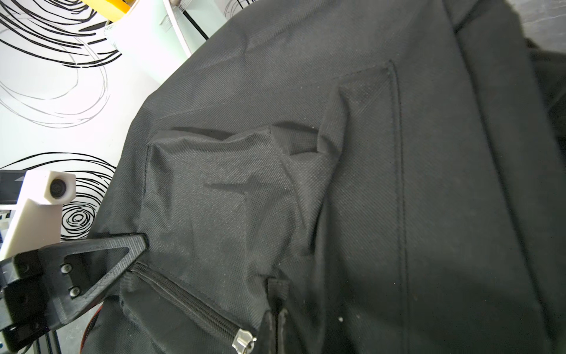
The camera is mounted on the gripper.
**Which is at a greater distance from the camera, the point at 295,137 or the point at 427,226?**
The point at 295,137

**Point to the zipper, then give the depth in mm. Write "absent" for anything that's not in the picture.**
195,303, 132 millimeters

